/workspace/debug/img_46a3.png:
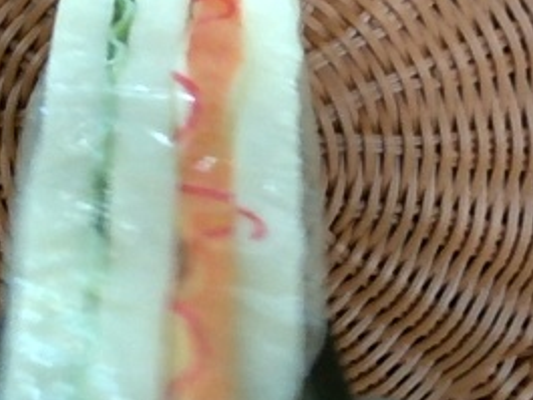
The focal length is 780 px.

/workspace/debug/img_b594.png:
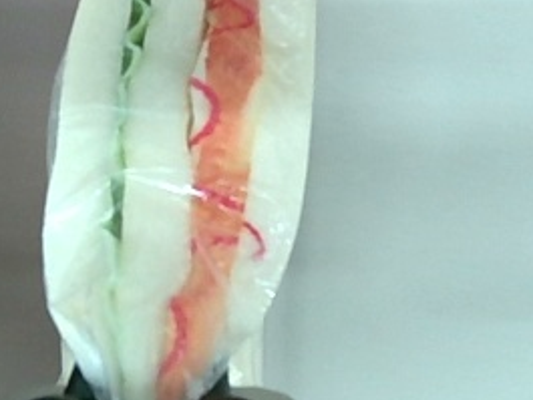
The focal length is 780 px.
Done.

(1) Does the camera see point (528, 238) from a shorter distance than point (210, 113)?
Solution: No.
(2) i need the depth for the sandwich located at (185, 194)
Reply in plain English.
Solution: Looks like 13.1 cm.
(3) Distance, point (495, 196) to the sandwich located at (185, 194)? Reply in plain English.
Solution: 21.8 cm or so.
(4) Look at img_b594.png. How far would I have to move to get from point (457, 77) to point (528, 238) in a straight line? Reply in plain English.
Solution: Around 7.6 cm, point to point.
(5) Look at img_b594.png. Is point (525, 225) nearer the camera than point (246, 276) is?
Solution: No.
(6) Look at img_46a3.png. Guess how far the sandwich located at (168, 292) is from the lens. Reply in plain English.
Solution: It's 13.0 cm away.
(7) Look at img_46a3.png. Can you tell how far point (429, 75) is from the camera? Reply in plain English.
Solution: The camera is 21.0 cm from point (429, 75).
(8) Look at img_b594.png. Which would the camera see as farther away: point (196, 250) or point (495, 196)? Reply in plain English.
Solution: Point (495, 196), I'd say.
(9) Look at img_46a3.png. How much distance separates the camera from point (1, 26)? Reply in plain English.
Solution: I'd say 20.2 cm.
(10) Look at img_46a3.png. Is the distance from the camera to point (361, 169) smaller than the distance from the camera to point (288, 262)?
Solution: No.
